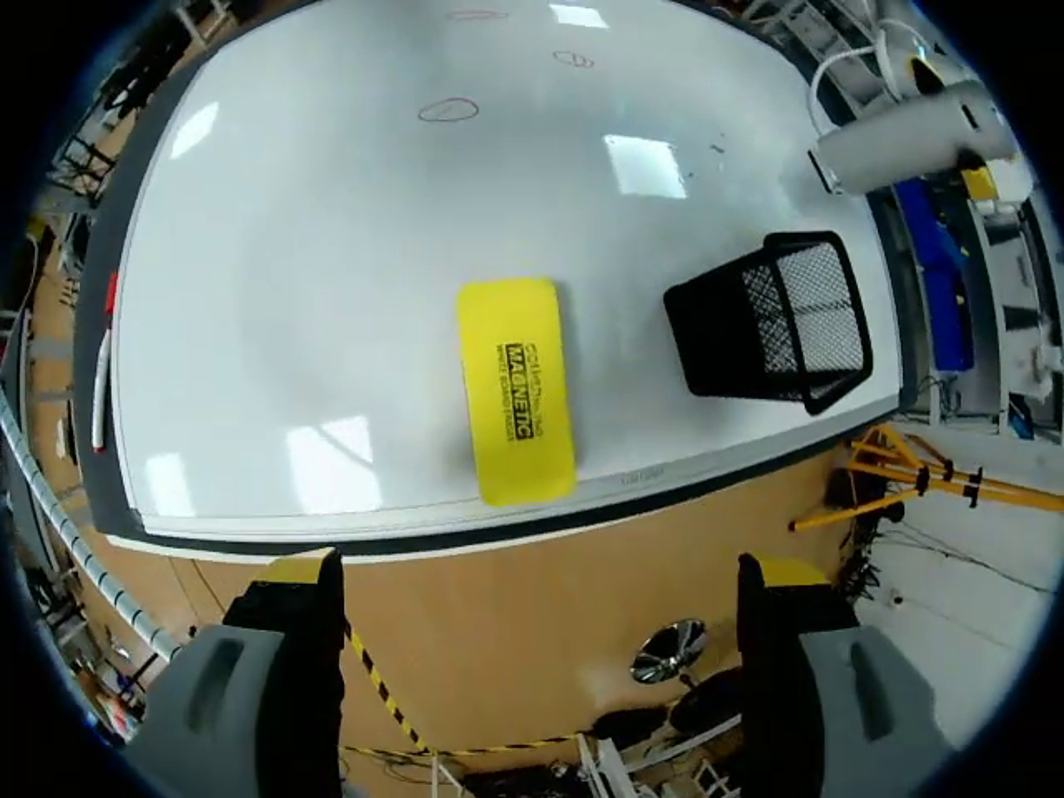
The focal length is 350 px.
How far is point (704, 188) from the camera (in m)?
0.21
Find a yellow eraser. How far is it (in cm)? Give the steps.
Position in the image: (507, 316)
Opposite edges: (504, 280), (528, 503)
Apparent size = sqrt((528 - 504)^2 + (503 - 280)^2) = 224 px
Real size ≈ 11.1 cm
Depth = focal length * real size / apparent size = 350 * 11.1 / 224 = 17.3 cm
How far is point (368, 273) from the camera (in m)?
0.17
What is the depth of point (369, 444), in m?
0.18
